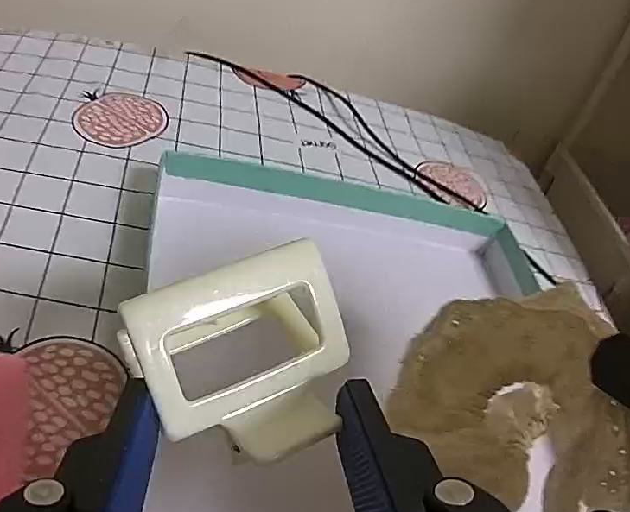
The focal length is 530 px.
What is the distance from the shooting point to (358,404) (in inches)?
4.39

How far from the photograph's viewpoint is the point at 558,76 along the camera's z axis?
0.527 m

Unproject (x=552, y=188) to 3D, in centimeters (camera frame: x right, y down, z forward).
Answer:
(28.9, -8.0, 59.2)

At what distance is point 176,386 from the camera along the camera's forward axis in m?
0.113

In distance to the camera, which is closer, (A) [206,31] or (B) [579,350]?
(B) [579,350]

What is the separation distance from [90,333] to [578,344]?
19.7 centimetres

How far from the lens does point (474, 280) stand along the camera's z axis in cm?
33.9

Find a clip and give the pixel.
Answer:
[237,356]

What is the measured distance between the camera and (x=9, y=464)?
144 mm

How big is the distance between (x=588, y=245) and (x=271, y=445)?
1.639 ft

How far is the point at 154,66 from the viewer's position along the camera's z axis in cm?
39.9

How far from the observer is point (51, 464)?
171 mm

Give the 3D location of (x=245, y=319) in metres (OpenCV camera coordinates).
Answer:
(-0.017, 0.016, 0.131)

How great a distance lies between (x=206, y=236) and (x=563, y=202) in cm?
45.7

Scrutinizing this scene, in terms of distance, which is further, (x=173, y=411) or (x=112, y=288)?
(x=112, y=288)

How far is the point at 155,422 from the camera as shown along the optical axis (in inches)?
4.40

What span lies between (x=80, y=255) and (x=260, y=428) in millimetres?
168

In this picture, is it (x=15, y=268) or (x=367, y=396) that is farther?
(x=15, y=268)
